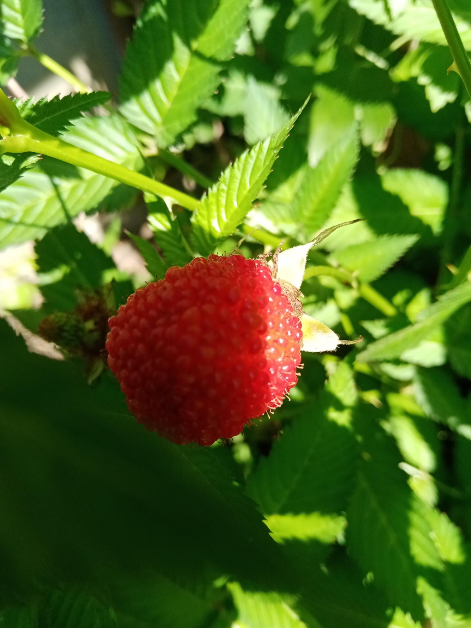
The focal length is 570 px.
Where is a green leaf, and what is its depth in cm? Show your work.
Pixel: (388, 526)
Edge pixels: (369, 430), (414, 618)
Apparent size = √((414 - 369)² + (618 - 430)²) = 193 px
True size ≈ 2.9 cm
Depth = focal length · true size / apparent size = 570 · 2.9 / 193 = 8.6 cm
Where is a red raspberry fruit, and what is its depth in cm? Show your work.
Pixel: (206, 349)
Edge pixels: (128, 402), (285, 294)
Apparent size = √((285 - 128)² + (402 - 294)²) = 191 px
True size ≈ 2.0 cm
Depth = focal length · true size / apparent size = 570 · 2.0 / 191 = 6.0 cm
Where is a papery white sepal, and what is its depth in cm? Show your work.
Pixel: (299, 257)
Edge pixels: (276, 277), (360, 218)
Apparent size = √((360 - 276)² + (277 - 218)²) = 103 px
True size ≈ 1.2 cm
Depth = focal length · true size / apparent size = 570 · 1.2 / 103 = 6.6 cm
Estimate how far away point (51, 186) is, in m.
0.081
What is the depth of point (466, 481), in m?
0.096
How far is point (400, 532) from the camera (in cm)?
8.4
